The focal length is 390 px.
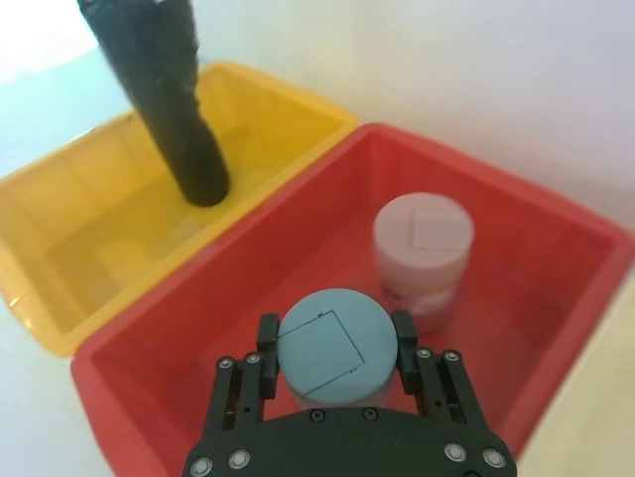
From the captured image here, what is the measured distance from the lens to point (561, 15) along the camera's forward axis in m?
0.229

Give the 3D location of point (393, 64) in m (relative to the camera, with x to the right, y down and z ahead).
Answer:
(0.064, -0.152, 0.338)

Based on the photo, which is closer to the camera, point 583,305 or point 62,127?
point 583,305

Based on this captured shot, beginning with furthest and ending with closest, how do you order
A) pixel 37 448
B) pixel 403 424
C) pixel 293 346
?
pixel 37 448, pixel 293 346, pixel 403 424

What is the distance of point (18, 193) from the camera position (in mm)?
318

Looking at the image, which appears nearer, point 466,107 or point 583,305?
point 583,305

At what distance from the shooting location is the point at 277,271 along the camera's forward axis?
0.289 m

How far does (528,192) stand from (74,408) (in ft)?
1.055

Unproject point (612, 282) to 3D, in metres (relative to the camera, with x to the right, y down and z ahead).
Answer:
(0.153, 0.023, 0.202)

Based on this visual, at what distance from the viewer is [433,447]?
9.7 cm

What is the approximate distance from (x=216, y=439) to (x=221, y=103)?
1.255 feet

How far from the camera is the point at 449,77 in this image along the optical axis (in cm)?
30.9

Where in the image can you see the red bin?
[556, 329]

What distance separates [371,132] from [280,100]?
0.372 feet

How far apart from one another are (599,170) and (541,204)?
0.064 metres

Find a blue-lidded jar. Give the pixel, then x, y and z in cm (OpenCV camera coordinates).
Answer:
(334, 344), at (0.6, 4.1, 15.0)

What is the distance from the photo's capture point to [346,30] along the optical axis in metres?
0.351

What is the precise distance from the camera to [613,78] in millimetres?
227

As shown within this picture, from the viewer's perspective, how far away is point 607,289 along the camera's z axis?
20.0 centimetres
